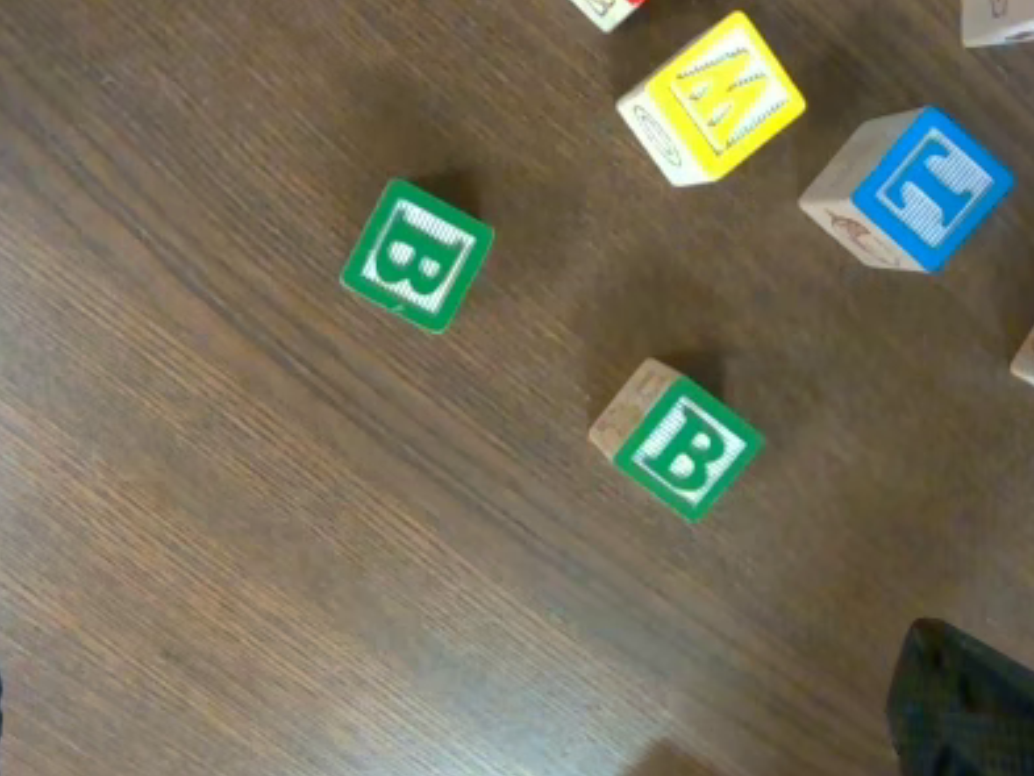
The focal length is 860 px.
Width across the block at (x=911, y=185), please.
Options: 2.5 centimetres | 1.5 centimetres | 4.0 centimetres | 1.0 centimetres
4.0 centimetres
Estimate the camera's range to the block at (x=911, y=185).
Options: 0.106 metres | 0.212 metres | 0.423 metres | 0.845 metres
0.212 metres
